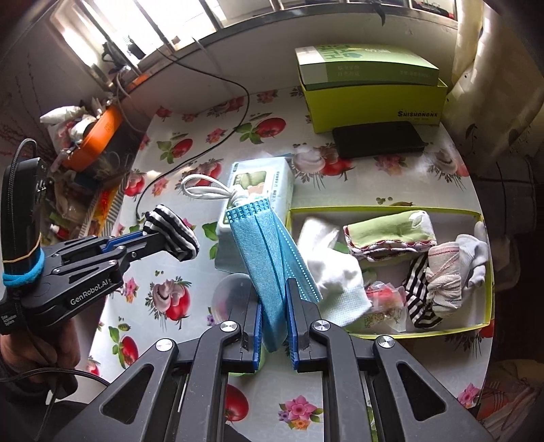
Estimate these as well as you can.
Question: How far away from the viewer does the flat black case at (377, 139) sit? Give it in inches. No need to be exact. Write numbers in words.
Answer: twelve inches

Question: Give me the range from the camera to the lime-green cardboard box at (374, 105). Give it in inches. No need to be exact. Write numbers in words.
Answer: eleven inches

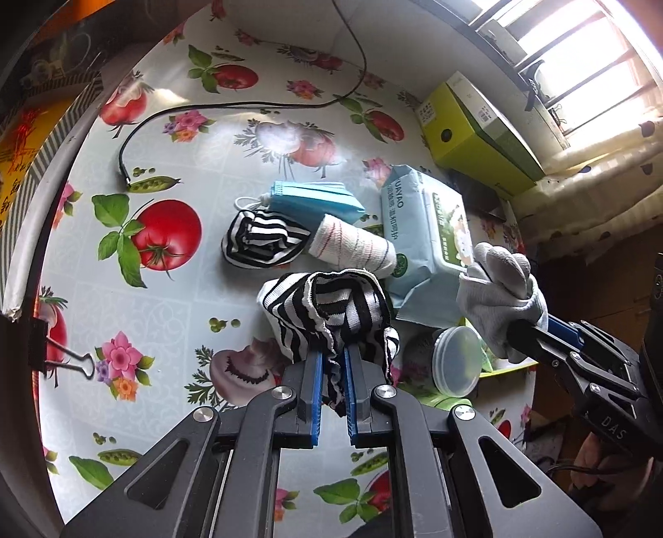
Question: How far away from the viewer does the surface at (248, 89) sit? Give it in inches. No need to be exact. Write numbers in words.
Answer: ten inches

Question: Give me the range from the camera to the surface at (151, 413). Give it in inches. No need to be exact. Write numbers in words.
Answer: six inches

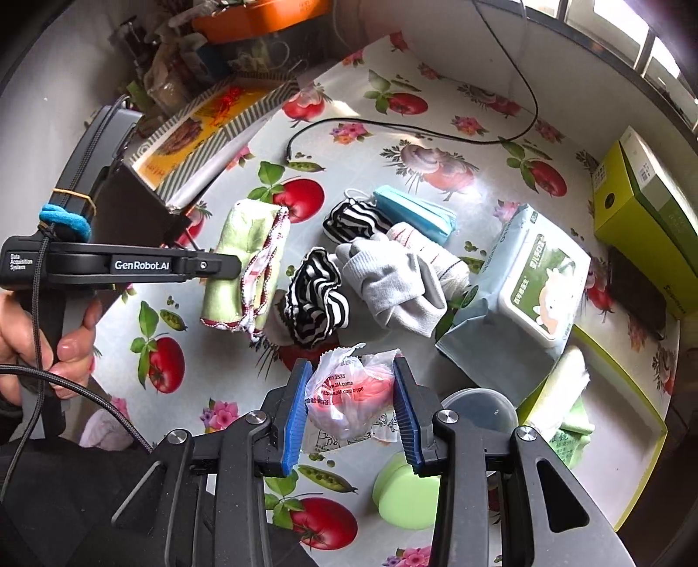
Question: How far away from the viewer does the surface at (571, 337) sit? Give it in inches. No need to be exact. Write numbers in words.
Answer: eight inches

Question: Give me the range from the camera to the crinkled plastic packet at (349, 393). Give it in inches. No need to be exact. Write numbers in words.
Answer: four inches

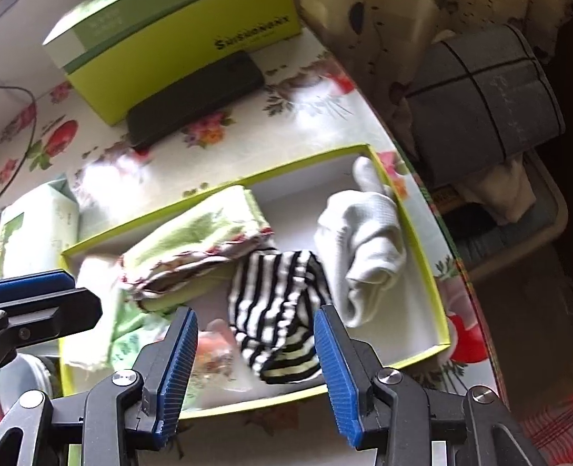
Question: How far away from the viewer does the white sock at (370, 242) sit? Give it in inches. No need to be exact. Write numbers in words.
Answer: seven inches

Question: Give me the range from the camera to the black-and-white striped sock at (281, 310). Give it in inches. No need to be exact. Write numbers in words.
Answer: eight inches

